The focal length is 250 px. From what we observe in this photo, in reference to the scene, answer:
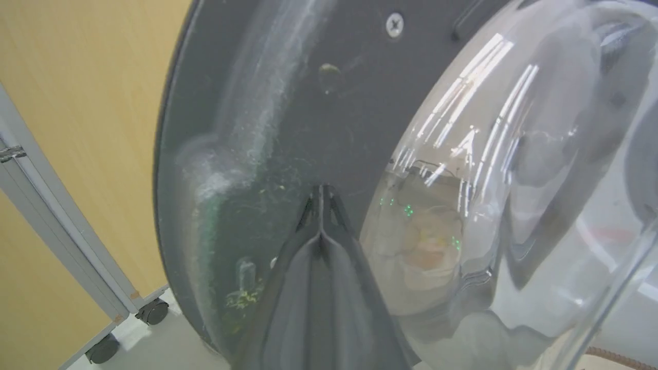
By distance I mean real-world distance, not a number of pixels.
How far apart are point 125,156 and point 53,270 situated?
231mm

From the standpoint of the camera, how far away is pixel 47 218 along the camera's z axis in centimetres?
38.6

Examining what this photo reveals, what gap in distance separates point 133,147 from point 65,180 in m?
0.11

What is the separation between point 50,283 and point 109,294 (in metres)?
0.11

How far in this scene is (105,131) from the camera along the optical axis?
413 millimetres

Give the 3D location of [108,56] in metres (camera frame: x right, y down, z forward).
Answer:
(-0.346, -0.197, 0.385)

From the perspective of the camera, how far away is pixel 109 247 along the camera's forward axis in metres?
0.47

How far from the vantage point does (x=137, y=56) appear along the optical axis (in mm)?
412

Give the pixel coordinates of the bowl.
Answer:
(514, 179)

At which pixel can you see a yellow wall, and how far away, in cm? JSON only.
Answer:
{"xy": [77, 103], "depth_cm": 37.5}

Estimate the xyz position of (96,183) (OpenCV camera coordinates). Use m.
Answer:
(-0.401, 0.008, 0.426)

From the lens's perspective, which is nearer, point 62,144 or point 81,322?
point 62,144

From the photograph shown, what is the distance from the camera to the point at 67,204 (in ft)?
1.33

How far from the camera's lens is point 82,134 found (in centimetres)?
39.2

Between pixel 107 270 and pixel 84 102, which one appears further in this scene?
pixel 107 270

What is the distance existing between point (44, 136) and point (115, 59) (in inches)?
6.27

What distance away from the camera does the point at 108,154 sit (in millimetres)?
426

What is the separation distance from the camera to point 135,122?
441 mm

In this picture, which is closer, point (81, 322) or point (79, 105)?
point (79, 105)
